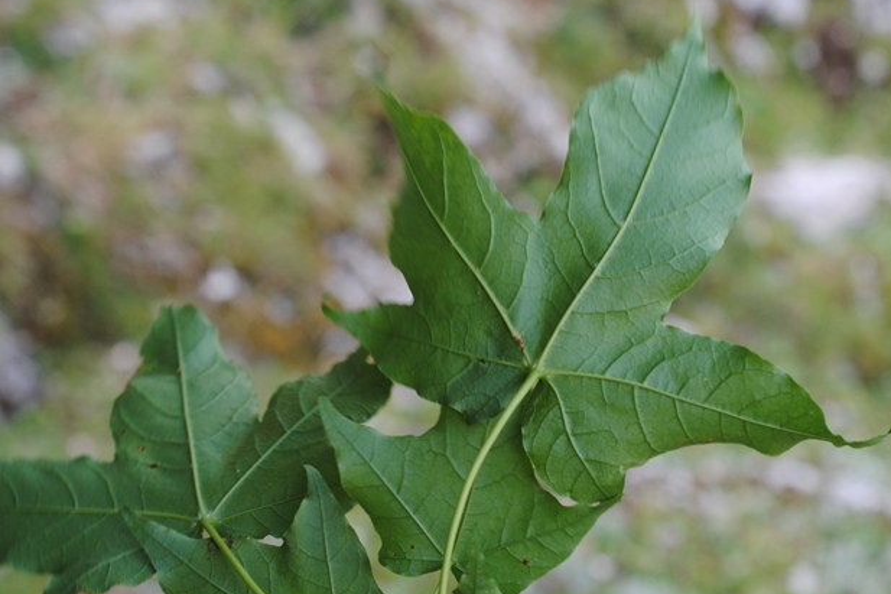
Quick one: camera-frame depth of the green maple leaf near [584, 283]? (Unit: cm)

That's 24.2 centimetres.

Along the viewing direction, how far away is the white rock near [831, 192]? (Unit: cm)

I'd say 162.7 centimetres.

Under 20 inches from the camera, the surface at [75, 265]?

nope

